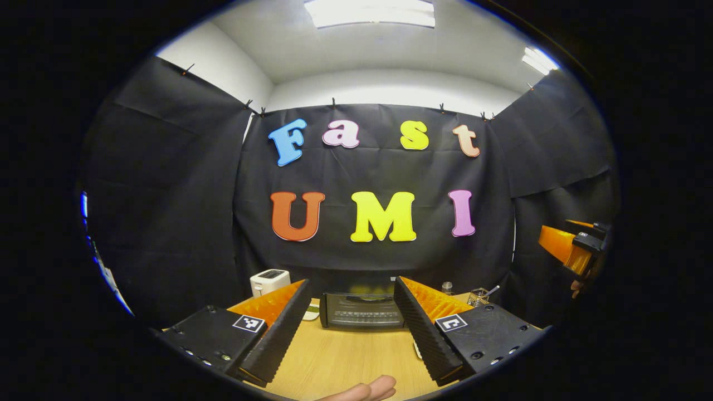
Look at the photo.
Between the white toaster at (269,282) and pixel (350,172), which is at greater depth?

pixel (350,172)

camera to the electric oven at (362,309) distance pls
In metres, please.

0.491 metres

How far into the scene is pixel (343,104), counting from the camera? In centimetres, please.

107.7 centimetres

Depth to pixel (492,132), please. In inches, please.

36.5 inches

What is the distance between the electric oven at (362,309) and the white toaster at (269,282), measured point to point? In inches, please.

14.8 inches

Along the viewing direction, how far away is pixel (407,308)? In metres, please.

0.102 metres

